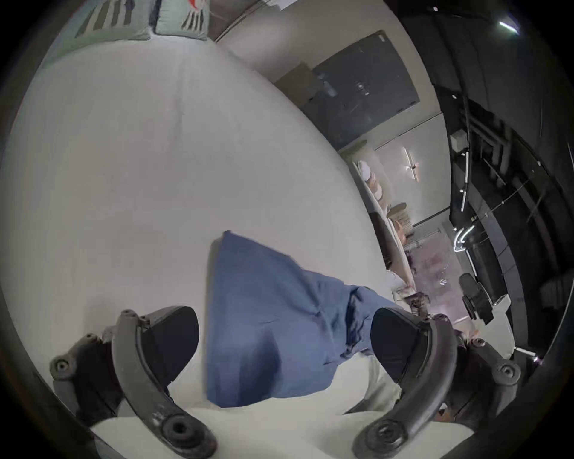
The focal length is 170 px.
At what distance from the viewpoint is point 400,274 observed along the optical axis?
6.489 feet

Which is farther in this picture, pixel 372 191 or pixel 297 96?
pixel 372 191

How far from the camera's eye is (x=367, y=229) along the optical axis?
0.799 metres

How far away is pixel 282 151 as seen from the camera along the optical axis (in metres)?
0.387

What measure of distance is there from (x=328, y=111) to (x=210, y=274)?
117.59 inches

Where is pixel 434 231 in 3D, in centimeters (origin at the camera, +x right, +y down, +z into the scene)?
(565.7, 9.0, 493.3)

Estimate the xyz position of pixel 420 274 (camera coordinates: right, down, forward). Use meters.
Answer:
(6.169, 2.110, 6.147)

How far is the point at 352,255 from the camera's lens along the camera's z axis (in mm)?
442

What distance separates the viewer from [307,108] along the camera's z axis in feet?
7.366

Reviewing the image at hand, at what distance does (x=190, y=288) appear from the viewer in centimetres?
11.9

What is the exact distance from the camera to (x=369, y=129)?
248.3cm

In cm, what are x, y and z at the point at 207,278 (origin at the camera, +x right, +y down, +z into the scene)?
(-7.0, 4.3, 13.4)

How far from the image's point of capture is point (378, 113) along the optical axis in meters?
2.205

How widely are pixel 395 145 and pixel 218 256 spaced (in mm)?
3733

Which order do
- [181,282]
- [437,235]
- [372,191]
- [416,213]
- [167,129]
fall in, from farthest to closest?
[437,235], [416,213], [372,191], [167,129], [181,282]

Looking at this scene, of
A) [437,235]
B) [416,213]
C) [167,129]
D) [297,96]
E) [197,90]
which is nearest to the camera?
[167,129]

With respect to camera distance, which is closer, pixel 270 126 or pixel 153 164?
pixel 153 164

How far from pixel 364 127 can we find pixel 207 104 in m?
3.108

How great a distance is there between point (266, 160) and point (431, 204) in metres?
5.704

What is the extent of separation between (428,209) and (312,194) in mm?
5706

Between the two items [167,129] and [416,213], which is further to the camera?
[416,213]

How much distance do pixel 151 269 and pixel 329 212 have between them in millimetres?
412

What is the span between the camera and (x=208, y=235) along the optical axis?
15.4 cm
